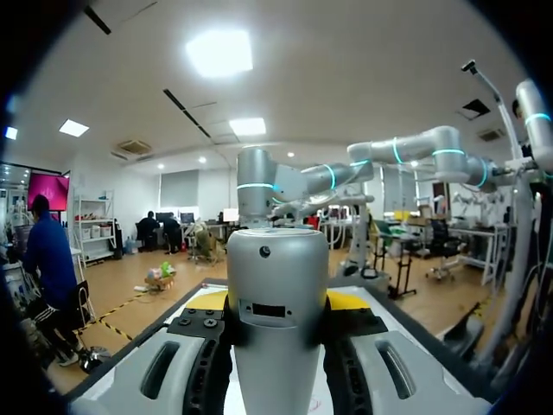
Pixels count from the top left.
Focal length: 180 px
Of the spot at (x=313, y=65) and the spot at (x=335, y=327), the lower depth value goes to the spot at (x=335, y=327).
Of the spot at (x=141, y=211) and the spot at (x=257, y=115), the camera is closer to the spot at (x=257, y=115).
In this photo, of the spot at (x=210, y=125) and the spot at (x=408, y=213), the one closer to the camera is the spot at (x=210, y=125).
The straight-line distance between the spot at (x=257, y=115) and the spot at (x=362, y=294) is 10 ft.
